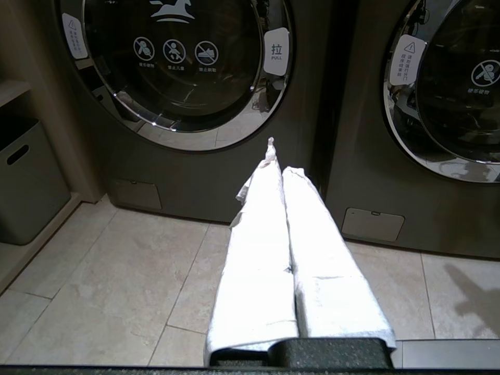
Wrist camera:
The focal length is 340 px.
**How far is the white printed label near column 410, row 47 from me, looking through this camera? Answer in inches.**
around 26.5 inches

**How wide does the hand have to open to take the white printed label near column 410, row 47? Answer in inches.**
around 2.2 inches

